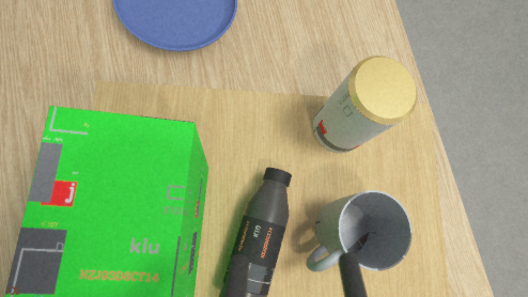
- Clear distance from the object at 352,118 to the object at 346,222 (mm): 54
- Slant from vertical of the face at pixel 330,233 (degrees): 1
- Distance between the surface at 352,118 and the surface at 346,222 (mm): 140
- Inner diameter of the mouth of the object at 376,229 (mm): 69
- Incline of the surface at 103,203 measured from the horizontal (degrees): 0
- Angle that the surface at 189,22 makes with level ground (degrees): 0
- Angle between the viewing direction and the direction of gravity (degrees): 16
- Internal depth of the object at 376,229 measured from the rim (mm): 82
